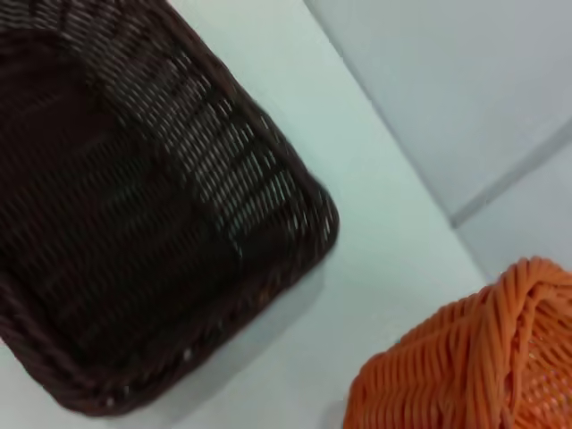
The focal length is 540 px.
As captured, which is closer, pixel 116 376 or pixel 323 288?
pixel 116 376

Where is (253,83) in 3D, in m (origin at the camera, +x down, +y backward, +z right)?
(-0.118, -0.482, -0.034)

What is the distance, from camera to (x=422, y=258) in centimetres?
46.8

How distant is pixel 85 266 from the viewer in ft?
1.115

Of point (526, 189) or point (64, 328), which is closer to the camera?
point (64, 328)

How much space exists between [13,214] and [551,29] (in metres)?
0.387

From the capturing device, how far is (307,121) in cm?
48.8

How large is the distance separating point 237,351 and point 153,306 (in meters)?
0.061

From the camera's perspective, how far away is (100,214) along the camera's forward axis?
35.9 centimetres

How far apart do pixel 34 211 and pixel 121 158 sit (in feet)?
0.228

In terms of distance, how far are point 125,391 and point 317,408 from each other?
16.0 cm

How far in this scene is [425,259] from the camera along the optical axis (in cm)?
46.9

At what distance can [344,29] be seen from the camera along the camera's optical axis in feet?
1.745

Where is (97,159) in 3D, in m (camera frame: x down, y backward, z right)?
(-0.039, -0.377, -0.134)

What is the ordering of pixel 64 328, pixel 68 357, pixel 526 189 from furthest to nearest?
pixel 526 189, pixel 64 328, pixel 68 357

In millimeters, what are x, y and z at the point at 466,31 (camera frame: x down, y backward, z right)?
(-150, -444, 141)

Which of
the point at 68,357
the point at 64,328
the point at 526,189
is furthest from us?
the point at 526,189

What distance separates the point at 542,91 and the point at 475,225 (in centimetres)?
14.2

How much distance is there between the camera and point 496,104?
1.482ft

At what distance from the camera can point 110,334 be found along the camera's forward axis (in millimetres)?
327

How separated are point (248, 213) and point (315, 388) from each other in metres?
0.128

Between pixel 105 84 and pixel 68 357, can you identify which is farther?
pixel 105 84

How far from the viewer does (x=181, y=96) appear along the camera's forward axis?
37.7cm
